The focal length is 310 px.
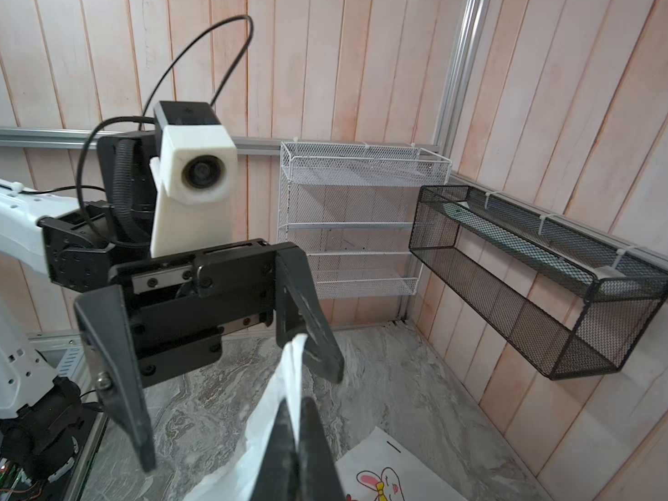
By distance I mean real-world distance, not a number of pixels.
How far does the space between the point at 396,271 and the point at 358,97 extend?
0.382 m

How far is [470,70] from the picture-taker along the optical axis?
2.237 ft

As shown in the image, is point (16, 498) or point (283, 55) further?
point (283, 55)

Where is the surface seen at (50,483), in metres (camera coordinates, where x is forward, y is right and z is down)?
(0.411, -0.417, 0.320)

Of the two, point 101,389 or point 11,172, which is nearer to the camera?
point 101,389

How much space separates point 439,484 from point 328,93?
27.15 inches

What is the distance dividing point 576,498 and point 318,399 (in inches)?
16.70

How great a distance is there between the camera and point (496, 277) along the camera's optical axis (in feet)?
1.937

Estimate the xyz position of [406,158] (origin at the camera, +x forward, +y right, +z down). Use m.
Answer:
(0.650, 0.145, -0.180)

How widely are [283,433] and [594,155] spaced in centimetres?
59.7

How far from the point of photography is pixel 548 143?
550 mm

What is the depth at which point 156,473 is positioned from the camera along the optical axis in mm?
457

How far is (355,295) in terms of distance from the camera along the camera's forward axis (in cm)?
71.5

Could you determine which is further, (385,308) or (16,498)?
(385,308)

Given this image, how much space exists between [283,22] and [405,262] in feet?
1.779

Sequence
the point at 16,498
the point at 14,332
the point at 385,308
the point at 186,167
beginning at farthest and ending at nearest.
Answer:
the point at 385,308 > the point at 16,498 > the point at 14,332 > the point at 186,167

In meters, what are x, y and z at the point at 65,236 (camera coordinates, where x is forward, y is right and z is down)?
(0.219, -0.214, -0.011)

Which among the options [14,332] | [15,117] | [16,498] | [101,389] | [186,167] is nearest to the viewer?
[101,389]

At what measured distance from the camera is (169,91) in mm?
547

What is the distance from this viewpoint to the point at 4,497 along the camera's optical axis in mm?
389

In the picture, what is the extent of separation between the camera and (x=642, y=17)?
435mm

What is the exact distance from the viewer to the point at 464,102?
2.309 feet

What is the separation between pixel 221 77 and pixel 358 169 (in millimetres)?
317
